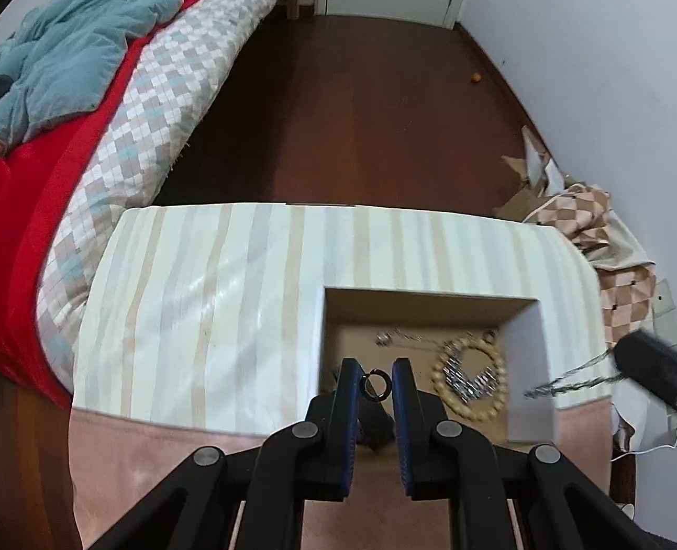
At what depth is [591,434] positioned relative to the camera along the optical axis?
0.765ft

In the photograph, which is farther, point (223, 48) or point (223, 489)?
point (223, 48)

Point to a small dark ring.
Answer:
(375, 385)

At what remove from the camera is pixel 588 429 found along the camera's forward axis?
236 millimetres

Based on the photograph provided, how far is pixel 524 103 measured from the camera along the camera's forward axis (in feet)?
3.593

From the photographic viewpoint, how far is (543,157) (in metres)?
0.718

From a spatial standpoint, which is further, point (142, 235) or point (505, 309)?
point (142, 235)

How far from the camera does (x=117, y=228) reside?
31.6cm

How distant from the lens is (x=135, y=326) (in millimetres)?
268

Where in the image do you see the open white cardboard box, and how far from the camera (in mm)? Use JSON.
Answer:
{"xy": [528, 379], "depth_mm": 224}

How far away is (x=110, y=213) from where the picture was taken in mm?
320

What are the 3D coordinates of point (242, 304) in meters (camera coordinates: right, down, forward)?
(-0.088, 0.027, 0.285)

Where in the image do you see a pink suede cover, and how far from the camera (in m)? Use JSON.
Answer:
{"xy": [162, 452], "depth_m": 0.220}

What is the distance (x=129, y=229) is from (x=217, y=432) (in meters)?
0.245

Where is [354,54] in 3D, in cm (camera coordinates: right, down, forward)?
(4.7, -109.3, 131.6)

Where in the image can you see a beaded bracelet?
[470,379]

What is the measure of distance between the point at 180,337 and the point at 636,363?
1.064ft

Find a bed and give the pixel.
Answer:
[83,138]

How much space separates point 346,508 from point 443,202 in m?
0.880

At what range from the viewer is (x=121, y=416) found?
9.02 inches

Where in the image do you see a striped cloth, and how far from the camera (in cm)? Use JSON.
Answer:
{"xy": [203, 305], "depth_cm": 28.2}

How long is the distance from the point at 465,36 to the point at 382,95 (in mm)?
1071

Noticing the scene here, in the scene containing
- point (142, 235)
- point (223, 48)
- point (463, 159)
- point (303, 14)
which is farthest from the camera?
point (303, 14)
